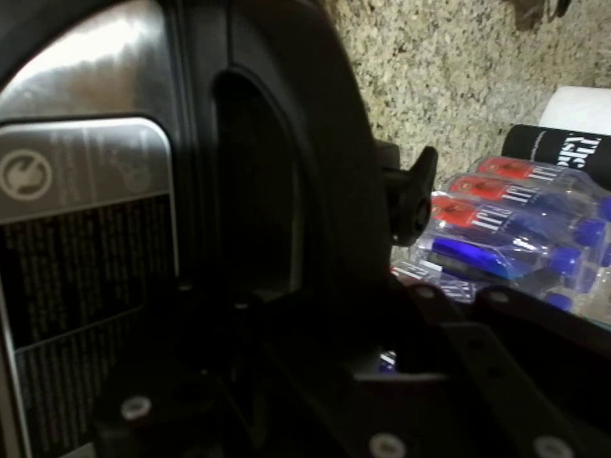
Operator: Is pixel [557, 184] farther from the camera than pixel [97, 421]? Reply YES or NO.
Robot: YES
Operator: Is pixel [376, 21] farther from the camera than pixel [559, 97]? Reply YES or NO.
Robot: NO
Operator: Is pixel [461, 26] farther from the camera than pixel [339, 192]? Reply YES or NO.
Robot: YES
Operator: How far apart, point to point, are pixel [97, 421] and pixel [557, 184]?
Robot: 616 millimetres
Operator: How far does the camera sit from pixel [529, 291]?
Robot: 537 millimetres
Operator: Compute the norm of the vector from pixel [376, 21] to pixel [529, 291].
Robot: 334 millimetres
